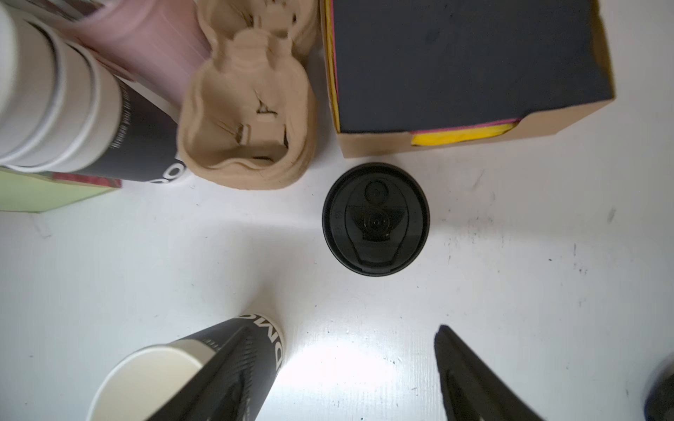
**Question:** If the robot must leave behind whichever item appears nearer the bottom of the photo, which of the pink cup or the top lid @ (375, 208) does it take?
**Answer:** The pink cup.

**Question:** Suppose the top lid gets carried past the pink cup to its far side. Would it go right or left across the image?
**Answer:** Left.

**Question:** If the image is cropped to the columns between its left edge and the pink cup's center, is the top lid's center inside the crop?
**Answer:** No.

